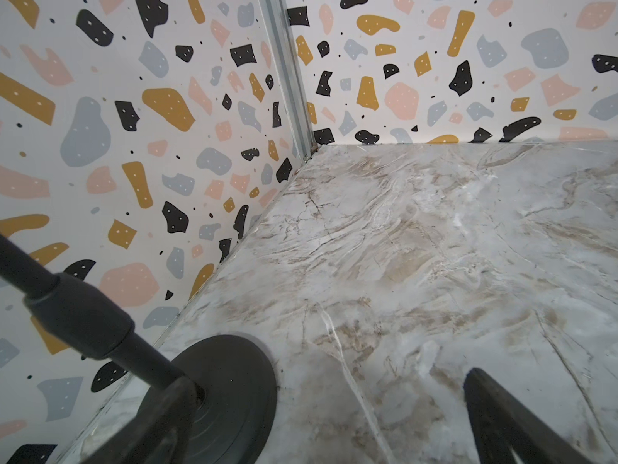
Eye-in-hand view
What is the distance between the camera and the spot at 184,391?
8.0 cm.
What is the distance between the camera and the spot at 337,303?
25.0 cm.
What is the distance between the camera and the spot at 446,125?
41.5 cm.
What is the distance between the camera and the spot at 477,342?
19.3 cm.
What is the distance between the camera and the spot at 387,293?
24.4 cm.
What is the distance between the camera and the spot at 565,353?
17.2 cm.
